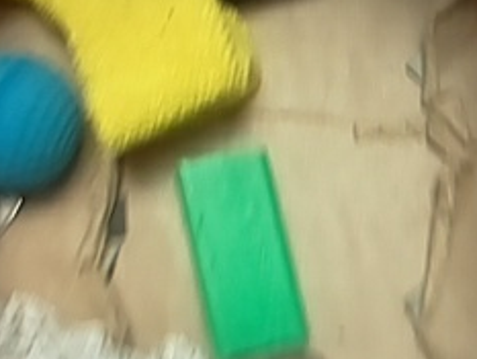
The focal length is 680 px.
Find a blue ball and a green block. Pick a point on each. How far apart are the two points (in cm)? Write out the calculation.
Blue ball: at (9, 111), depth: about 18.1 cm
Green block: at (228, 187), depth: about 20.7 cm
Gap across the image: about 6.0 cm
Depth gap = 20.7 - 18.1 = 2.6 cm
Distance = sqrt(gap across the image^2 + depth gap^2) = sqrt(6.0^2 + 2.6^2) = 6.5 cm
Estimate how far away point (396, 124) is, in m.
0.226
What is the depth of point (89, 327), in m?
0.211
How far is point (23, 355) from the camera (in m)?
0.203
